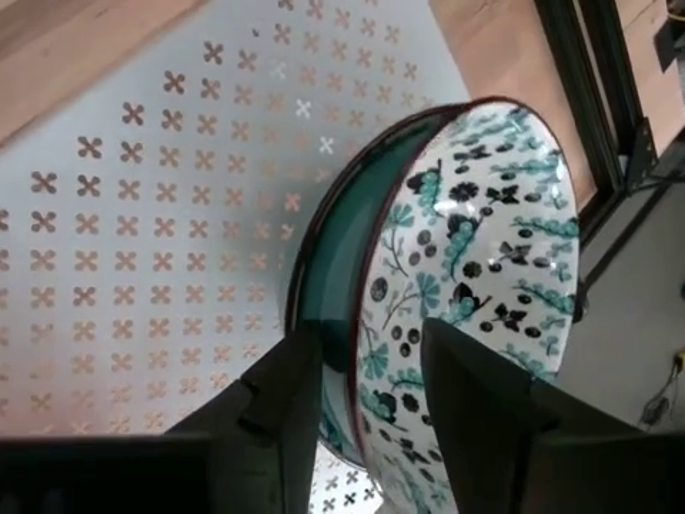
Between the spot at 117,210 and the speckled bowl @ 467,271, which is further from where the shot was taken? Of the speckled bowl @ 467,271 and the spot at 117,210, the one with the larger depth is the speckled bowl @ 467,271.
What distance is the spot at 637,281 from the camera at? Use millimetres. The spot at 637,281 has a depth from the camera of 2380 mm.
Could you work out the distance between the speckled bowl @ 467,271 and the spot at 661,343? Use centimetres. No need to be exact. The 3D distance between the speckled bowl @ 467,271 and the spot at 661,343 comes to 309 cm.
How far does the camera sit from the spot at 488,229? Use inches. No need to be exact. From the lens, the spot at 488,229 is about 7 in away.
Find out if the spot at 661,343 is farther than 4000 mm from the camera no
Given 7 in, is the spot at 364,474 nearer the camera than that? no
